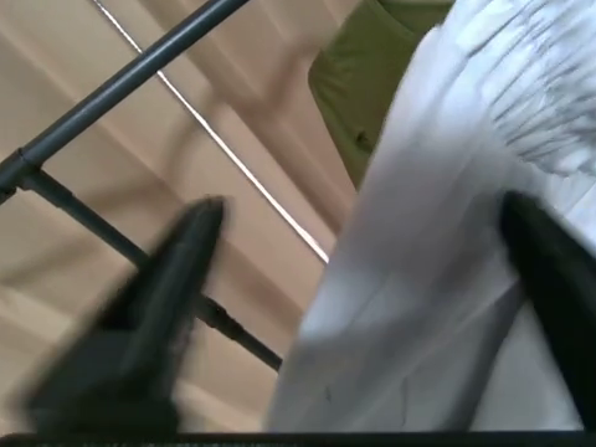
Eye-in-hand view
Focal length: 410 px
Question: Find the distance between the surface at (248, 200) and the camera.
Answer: around 72.0 cm

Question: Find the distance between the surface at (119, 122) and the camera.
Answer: around 62.1 cm

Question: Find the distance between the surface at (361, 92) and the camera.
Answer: around 60.4 cm

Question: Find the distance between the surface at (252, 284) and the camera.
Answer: around 88.2 cm

